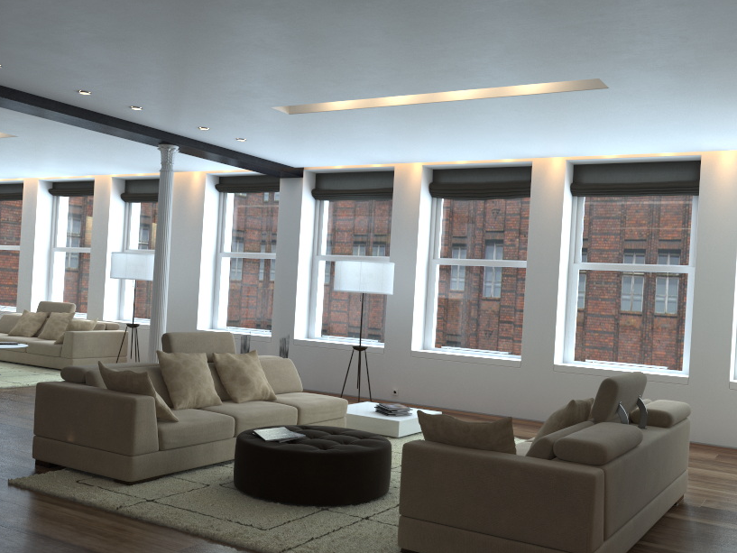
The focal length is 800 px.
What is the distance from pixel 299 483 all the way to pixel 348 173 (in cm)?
666

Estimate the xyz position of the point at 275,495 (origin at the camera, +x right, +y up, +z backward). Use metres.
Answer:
(-0.57, -1.35, -4.90)

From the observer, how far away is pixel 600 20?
4.63 metres

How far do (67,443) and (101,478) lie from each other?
381mm

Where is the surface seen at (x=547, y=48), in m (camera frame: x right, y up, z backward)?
(1.15, 1.47, -5.19)

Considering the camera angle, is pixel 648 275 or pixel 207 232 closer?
pixel 648 275

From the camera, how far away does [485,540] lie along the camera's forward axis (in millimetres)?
3835

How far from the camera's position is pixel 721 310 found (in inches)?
321

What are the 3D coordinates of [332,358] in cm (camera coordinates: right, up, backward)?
(-48, -109, -1062)

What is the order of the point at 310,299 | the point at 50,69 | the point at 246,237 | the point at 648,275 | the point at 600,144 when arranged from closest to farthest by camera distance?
1. the point at 50,69
2. the point at 600,144
3. the point at 648,275
4. the point at 310,299
5. the point at 246,237

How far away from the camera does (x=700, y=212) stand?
27.3ft

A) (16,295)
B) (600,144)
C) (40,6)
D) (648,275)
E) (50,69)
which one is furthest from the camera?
(16,295)

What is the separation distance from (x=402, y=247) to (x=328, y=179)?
5.59 ft

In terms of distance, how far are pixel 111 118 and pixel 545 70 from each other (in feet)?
15.1

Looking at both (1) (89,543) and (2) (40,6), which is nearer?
(1) (89,543)

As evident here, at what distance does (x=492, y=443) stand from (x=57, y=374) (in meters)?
8.33

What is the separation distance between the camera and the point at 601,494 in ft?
12.1

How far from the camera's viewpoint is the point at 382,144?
8.83 meters

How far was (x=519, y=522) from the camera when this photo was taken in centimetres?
376

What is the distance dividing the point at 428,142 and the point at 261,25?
12.1 feet

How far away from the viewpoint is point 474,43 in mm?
5190

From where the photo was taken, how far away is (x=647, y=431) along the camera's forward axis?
16.2 ft

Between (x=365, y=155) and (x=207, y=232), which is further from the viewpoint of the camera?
(x=207, y=232)
